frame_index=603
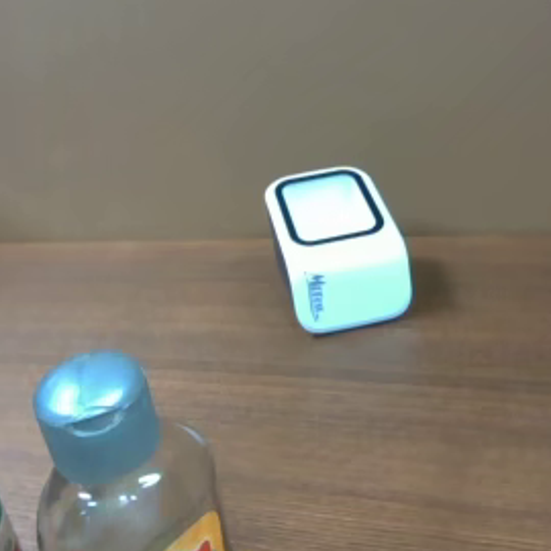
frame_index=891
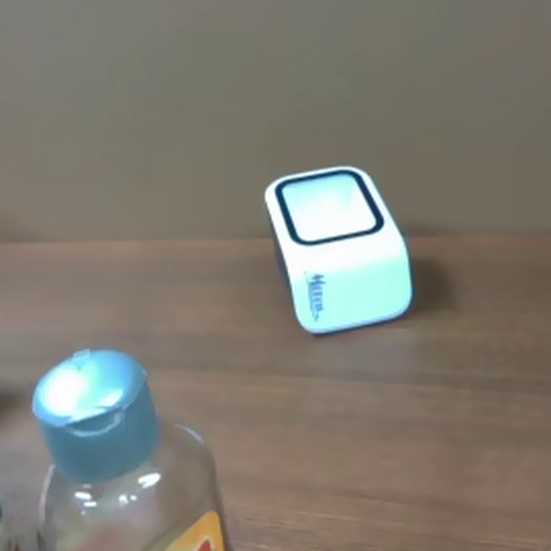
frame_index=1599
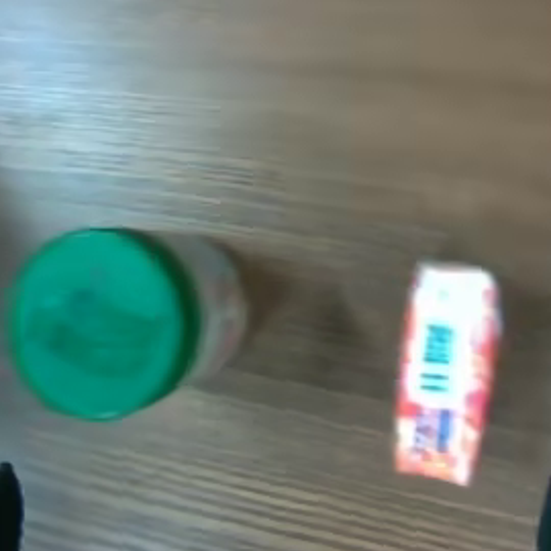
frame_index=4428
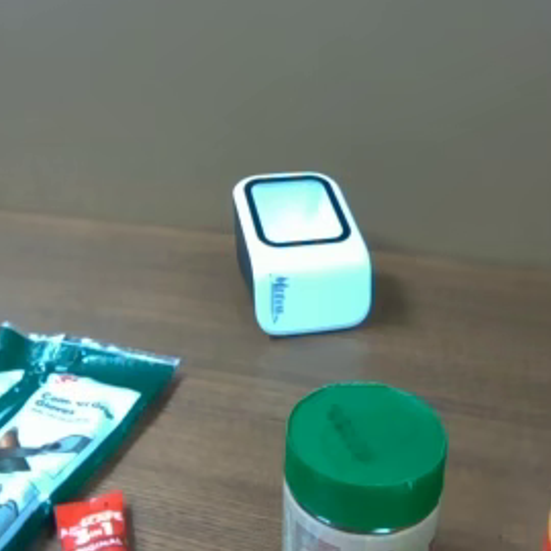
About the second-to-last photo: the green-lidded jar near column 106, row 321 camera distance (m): 0.22
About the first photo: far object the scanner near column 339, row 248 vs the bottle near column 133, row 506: scanner
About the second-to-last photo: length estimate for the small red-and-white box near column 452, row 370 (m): 0.07
